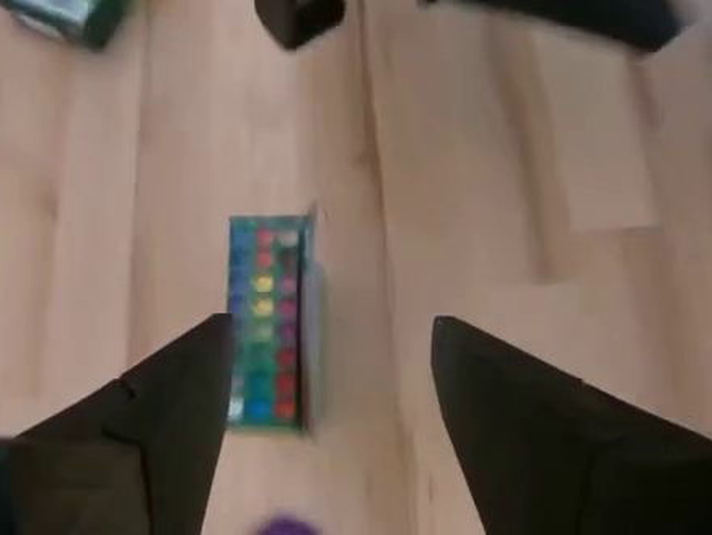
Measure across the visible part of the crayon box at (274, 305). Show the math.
True span ≈ 7.0 cm
Edge pixels: (274, 216), (274, 433)
Span in the image = 433 − 216 = 217 px
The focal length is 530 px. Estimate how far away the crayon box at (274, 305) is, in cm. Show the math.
Depth = focal length × true span / span in the image = 530 × 7.0 / 217 = 17.1 cm
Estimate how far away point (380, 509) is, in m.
0.240
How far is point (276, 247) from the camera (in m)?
0.177
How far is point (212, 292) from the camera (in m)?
0.279
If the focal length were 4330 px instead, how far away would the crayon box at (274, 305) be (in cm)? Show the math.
Depth = focal length × true span / span in the image = 4330 × 7.0 / 217 = 139.7 cm
